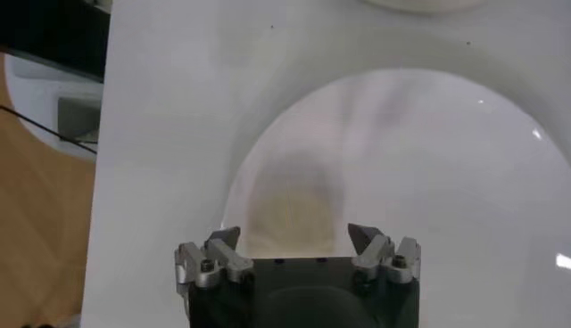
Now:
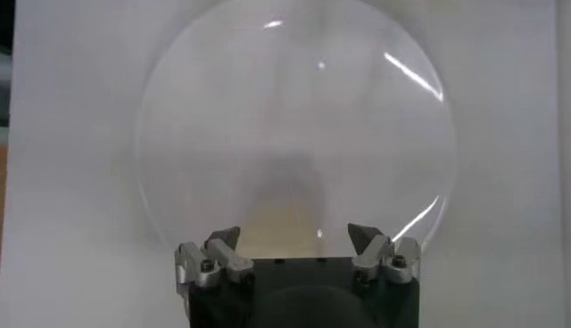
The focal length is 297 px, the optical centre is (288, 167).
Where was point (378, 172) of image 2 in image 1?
[485, 283]
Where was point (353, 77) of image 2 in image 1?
[462, 171]
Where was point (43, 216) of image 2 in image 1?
[121, 297]
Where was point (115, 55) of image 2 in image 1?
[199, 133]
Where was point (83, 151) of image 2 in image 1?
[163, 233]
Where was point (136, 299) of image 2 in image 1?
out of view
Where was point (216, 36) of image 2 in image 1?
[310, 120]
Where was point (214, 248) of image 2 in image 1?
on the gripper
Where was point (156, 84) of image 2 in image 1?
[244, 173]
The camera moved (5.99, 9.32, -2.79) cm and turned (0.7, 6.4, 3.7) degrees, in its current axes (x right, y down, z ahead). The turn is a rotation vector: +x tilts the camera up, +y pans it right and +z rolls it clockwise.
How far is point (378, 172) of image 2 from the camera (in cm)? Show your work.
Same point in image 1: (485, 283)
Lens distortion: small
With the camera's turn undone = (485, 283) rotated by (-0.7, -6.4, -3.7) degrees = (448, 268)
Shift in y = 268 − 172 = 96 px
Pixels from centre = 268 − 167 = 101 px
Depth = (focal length × move down − pixels from centre × move ahead) ÷ shift = (297 × 9.32 − 101 × (-2.79)) ÷ 96 = (2768.04 − (-281.79)) ÷ 96 = 3049.83 ÷ 96 = 31.8 cm
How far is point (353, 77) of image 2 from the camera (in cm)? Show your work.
Same point in image 1: (462, 171)
Lens distortion: small
With the camera's turn undone = (462, 171) rotated by (-0.7, -6.4, -3.7) degrees = (420, 165)
Shift in y = 165 − 77 = 88 px
Pixels from centre = 165 − 167 = -2 px
Depth = (focal length × move down − pixels from centre × move ahead) ÷ shift = (297 × 9.32 − (-2) × (-2.79)) ÷ 88 = (2768.04 − 5.58) ÷ 88 = 2762.46 ÷ 88 = 31.4 cm
